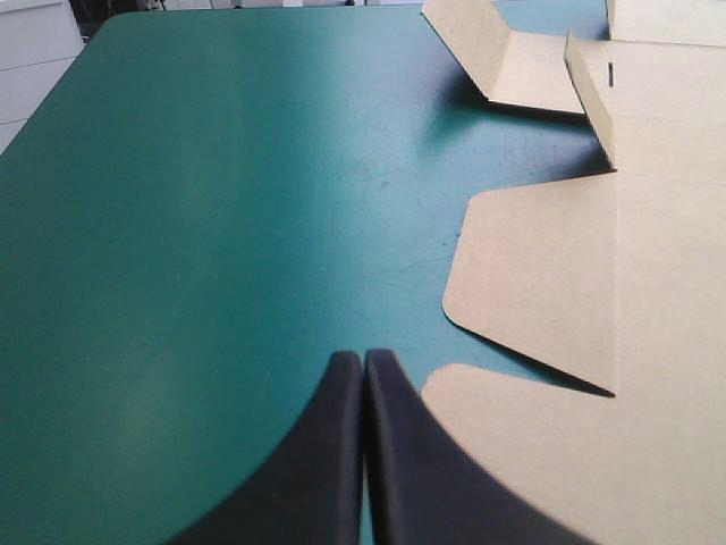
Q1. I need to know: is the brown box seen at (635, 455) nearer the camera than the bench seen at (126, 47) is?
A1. Yes

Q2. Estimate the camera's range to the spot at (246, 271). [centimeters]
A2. 36.8cm

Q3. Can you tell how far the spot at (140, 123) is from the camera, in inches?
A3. 20.1in

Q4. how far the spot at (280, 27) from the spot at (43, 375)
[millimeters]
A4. 485mm

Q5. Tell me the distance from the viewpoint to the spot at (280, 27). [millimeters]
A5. 662mm

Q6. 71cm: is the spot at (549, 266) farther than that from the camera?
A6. No

